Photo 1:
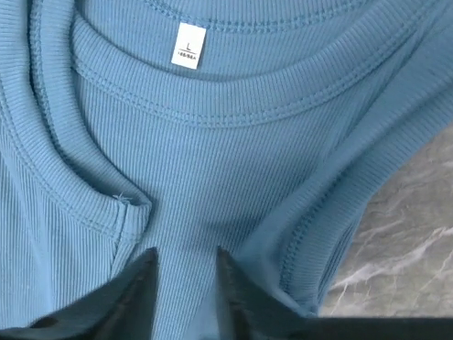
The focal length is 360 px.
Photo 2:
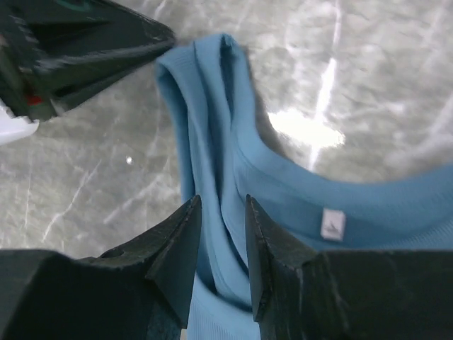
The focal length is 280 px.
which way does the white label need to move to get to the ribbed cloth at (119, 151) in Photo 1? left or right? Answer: left
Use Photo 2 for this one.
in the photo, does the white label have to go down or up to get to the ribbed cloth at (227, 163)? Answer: up
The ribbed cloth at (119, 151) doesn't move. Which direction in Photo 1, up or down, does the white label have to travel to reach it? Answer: down
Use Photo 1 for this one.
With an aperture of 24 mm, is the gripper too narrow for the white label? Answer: Nope.
